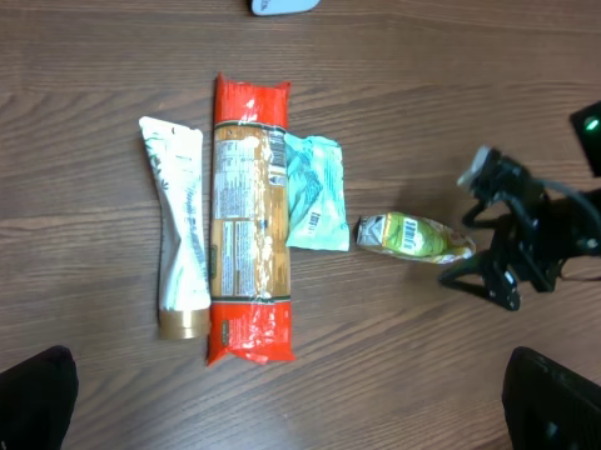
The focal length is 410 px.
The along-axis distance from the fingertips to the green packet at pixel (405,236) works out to 12.7 inches.
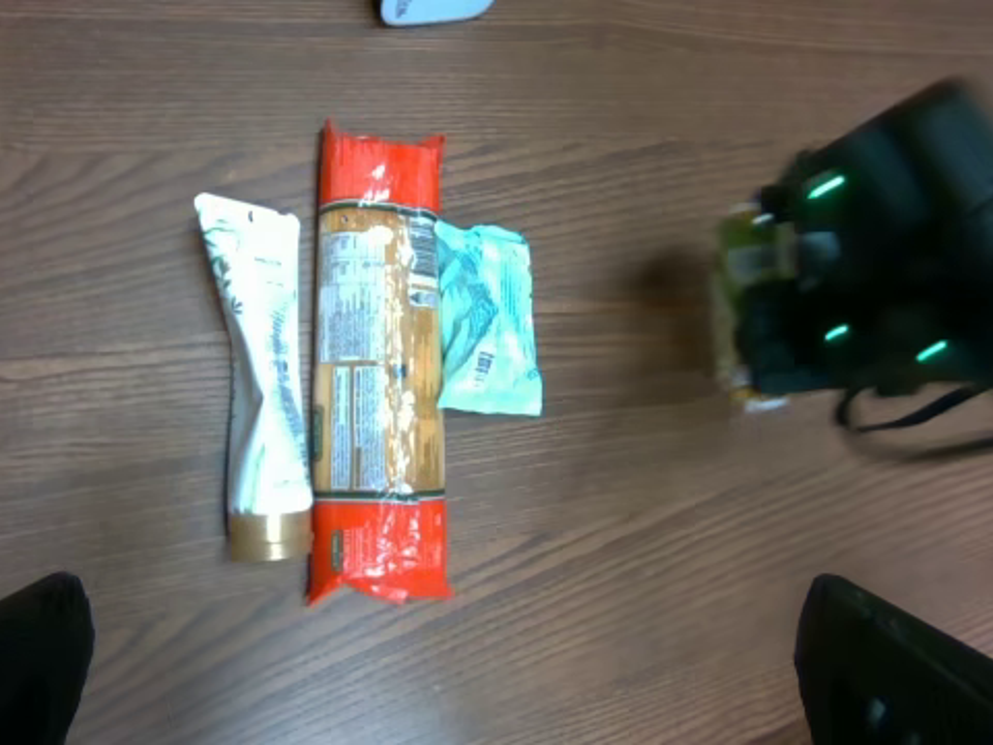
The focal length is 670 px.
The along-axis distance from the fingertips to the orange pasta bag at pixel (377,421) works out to 11.1 inches.
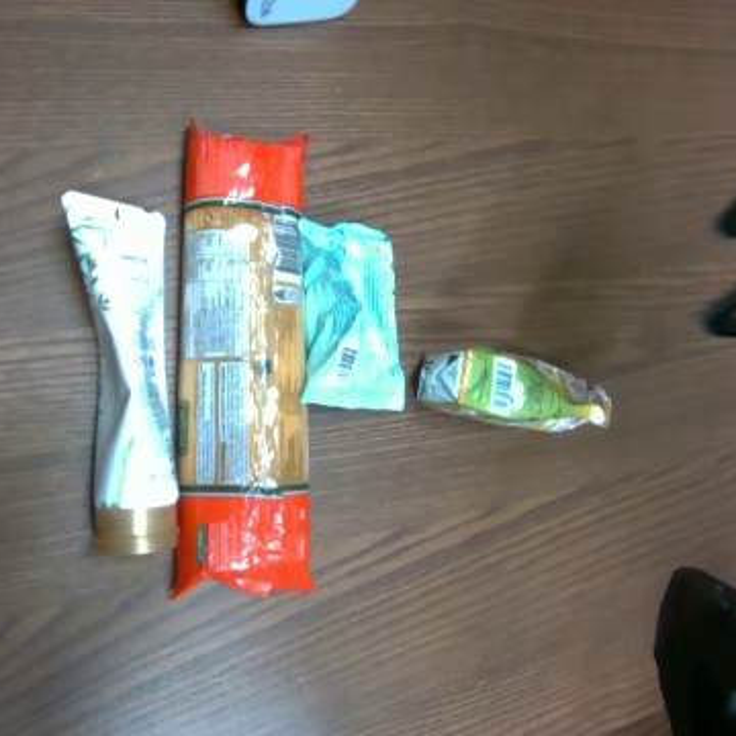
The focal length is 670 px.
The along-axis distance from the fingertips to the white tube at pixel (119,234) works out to 12.7 inches.
